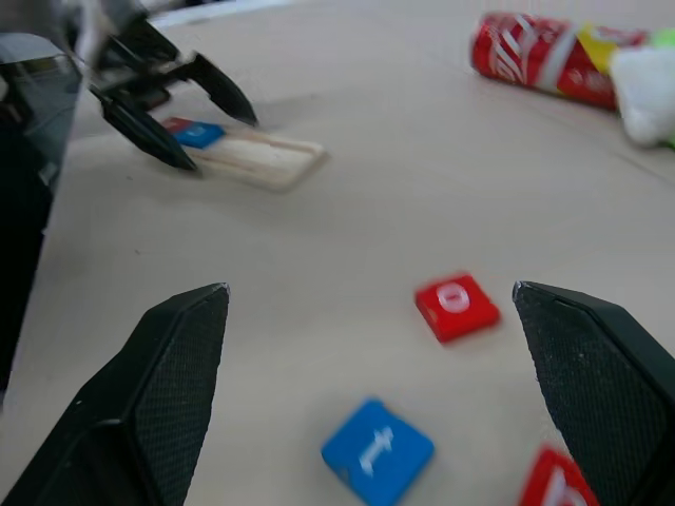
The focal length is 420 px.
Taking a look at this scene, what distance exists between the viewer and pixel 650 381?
60 mm

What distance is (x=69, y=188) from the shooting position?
31.7 centimetres

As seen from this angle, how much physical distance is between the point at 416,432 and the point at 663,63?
0.306 metres

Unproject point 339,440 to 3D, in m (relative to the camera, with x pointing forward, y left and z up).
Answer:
(0.150, -0.003, -0.068)

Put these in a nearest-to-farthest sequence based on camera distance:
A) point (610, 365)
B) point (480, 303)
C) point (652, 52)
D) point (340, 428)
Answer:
point (610, 365) < point (340, 428) < point (480, 303) < point (652, 52)

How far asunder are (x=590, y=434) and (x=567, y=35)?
380mm

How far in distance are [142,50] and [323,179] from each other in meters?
0.178

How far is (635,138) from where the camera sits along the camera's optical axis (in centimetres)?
29.0

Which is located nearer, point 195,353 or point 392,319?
point 195,353

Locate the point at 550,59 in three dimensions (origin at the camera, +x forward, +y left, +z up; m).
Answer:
(0.355, -0.189, 0.168)

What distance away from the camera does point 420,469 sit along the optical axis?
0.143 meters

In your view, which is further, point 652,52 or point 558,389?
point 652,52

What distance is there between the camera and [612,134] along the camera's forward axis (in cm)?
30.4

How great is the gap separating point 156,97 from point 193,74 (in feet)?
0.119

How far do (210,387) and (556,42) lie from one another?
1.314ft

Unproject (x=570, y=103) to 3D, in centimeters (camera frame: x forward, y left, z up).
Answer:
(34.8, -20.3, 12.7)

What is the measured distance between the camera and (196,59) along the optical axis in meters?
0.341

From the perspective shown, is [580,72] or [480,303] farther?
[580,72]

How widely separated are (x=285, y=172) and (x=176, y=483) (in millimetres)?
258

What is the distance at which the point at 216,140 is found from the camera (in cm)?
35.2

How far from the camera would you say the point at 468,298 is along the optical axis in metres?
0.193

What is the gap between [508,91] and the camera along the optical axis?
381 millimetres

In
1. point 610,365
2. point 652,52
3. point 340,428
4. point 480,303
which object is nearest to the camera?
point 610,365
